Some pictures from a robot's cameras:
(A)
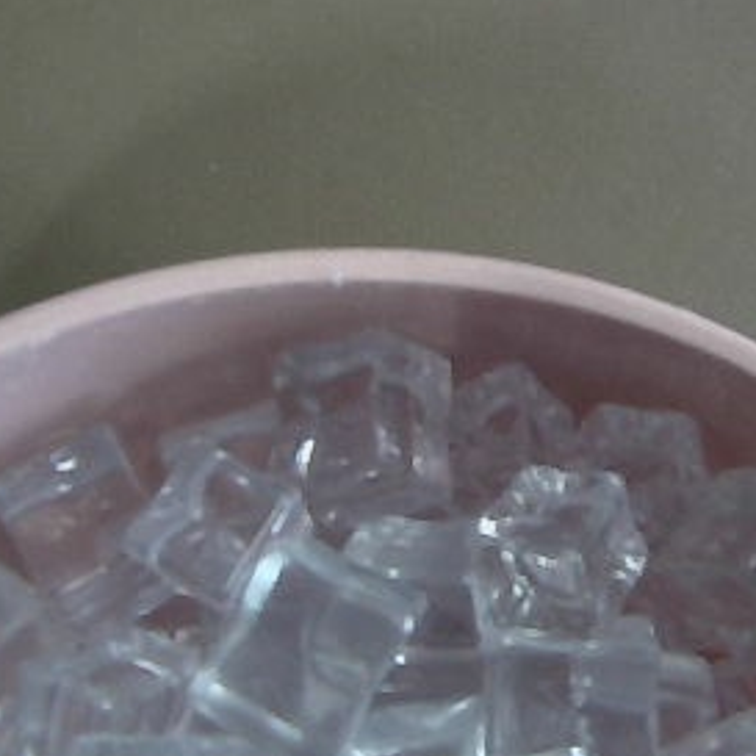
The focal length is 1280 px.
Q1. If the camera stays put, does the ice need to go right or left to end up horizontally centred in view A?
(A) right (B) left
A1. (B) left

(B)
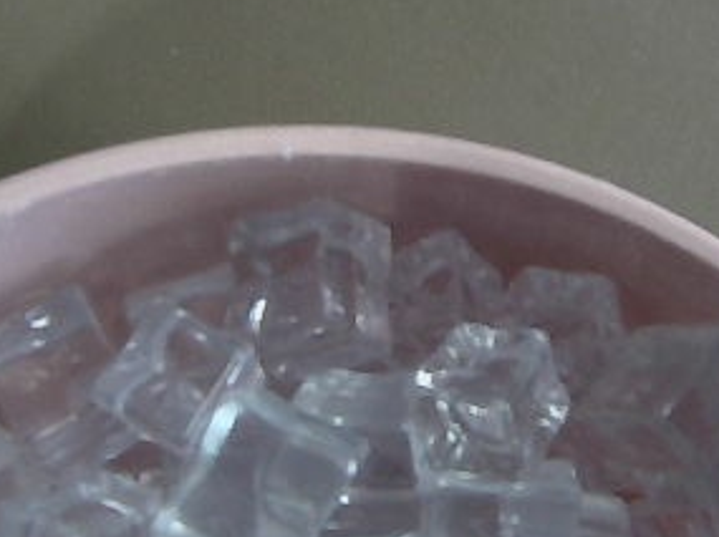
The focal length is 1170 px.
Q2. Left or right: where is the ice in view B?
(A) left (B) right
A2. (B) right

